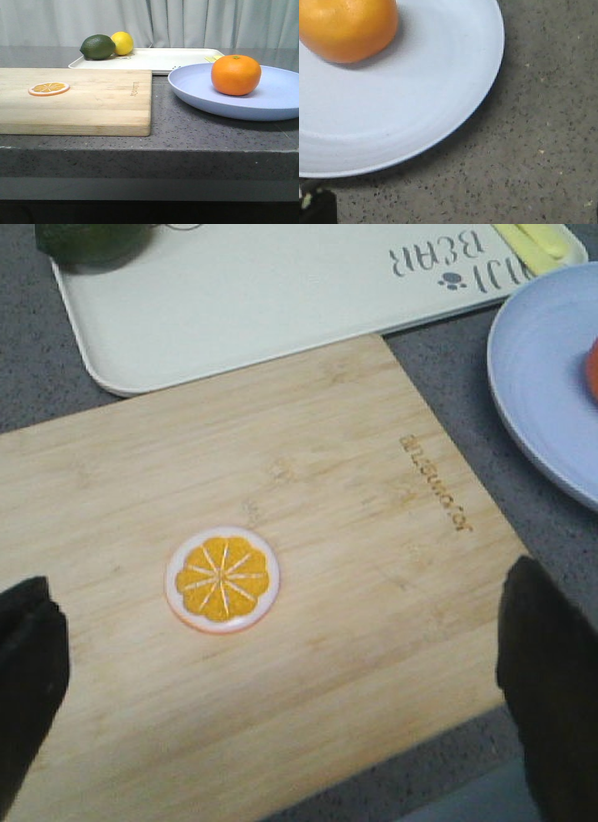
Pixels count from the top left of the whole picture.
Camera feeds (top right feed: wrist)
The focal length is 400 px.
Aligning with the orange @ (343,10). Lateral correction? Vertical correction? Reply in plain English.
In the plane at right angles to the fingers, the tool must move to align with the orange @ (343,10) by 0.078 meters left and 0.032 meters up.
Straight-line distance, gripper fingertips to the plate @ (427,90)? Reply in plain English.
The plate @ (427,90) is located 0.179 meters from the end effector's fingertips.
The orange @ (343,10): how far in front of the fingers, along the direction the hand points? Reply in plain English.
The along-axis distance from the fingertips to the orange @ (343,10) works out to 0.163 meters.
